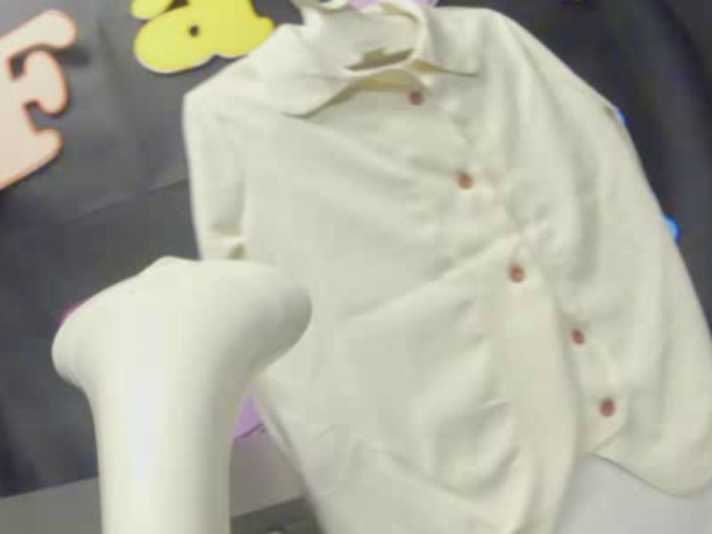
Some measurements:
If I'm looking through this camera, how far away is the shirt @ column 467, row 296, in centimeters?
47.2
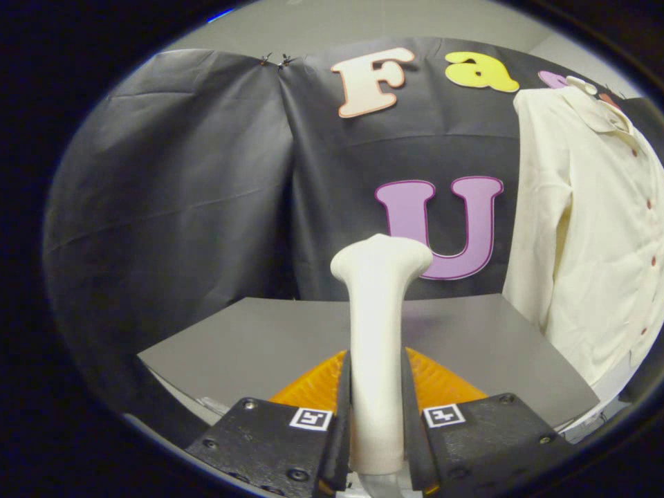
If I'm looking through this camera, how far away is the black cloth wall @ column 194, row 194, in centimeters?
43.3
